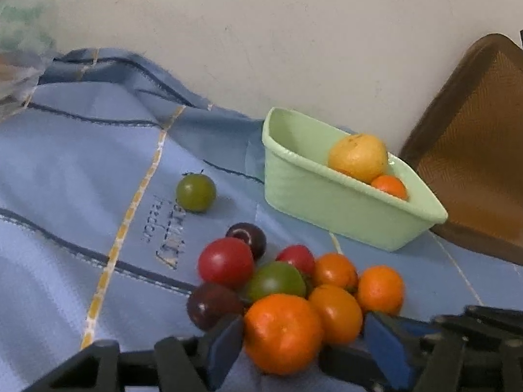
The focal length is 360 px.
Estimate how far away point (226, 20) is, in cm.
33.6
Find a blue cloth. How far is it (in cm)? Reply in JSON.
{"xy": [33, 202], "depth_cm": 17.3}
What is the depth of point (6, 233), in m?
0.144
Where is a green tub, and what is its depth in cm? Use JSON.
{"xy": [340, 202], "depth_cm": 28.3}
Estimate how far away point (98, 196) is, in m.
0.209
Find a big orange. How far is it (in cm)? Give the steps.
Position in the image: (282, 334)
Endpoints: (283, 293), (285, 375)
Size in pixels = √((285 − 283)² + (375 − 293)²) = 82 px
Real size ≈ 3.8 cm
Distance = focal length × real size ÷ size in pixels = 360 × 3.8 ÷ 82 = 16.7 cm
